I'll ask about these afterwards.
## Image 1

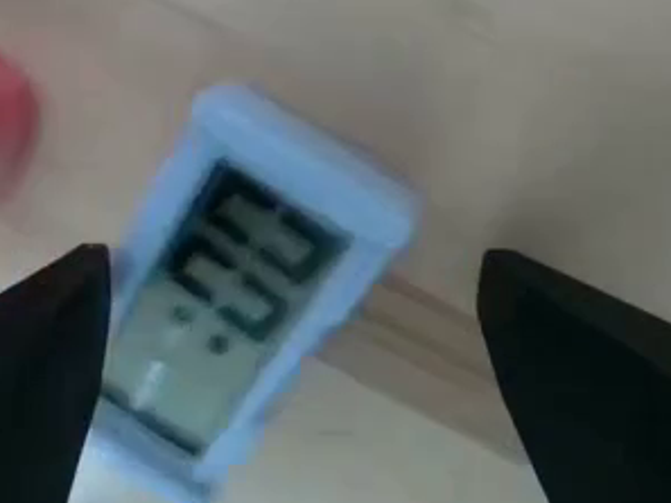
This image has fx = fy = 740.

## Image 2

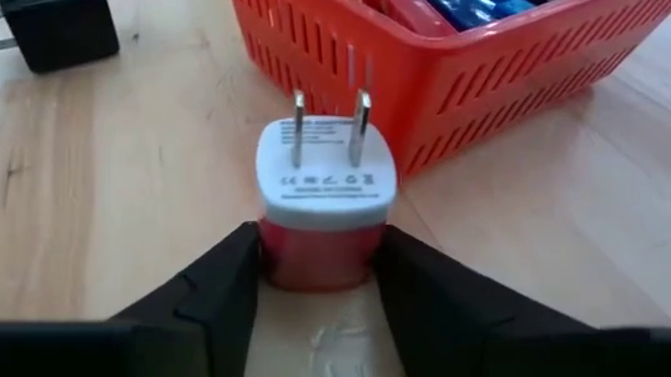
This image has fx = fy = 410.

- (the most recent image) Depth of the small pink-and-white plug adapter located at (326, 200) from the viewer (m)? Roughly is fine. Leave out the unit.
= 0.07
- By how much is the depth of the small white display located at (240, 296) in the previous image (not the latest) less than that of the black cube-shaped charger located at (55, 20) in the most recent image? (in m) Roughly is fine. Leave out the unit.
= 0.04
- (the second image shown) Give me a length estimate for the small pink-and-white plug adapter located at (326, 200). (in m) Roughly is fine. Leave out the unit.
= 0.04
